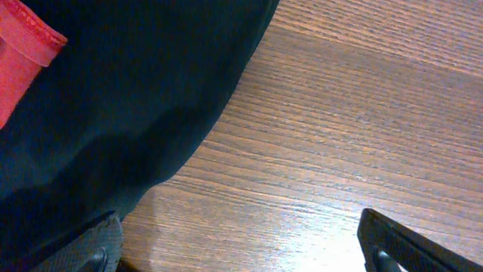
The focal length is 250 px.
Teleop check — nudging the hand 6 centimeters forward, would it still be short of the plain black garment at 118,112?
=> No.
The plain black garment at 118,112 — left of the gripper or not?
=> Yes.
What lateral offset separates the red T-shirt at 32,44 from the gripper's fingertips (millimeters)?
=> 87 millimeters to the left.
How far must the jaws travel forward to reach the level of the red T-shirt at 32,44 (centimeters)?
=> 3.8 centimeters.
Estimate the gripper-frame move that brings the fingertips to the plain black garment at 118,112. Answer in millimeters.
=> 63 millimeters to the left, then 28 millimeters up, then 48 millimeters forward.
